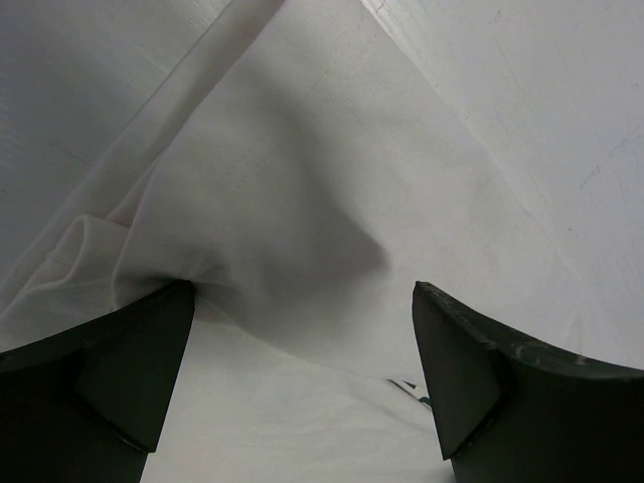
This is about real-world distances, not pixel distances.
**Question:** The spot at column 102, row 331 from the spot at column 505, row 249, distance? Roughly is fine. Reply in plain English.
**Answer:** Best guess: 18 centimeters.

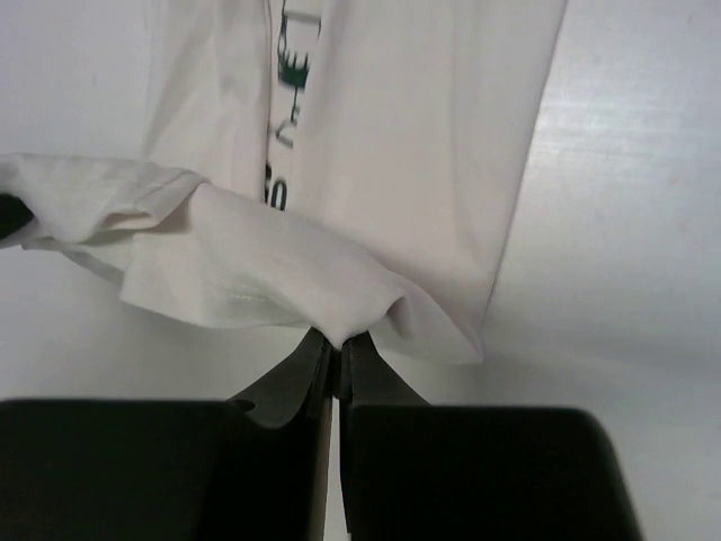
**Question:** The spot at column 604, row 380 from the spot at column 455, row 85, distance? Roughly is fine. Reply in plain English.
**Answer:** Best guess: 17 centimeters.

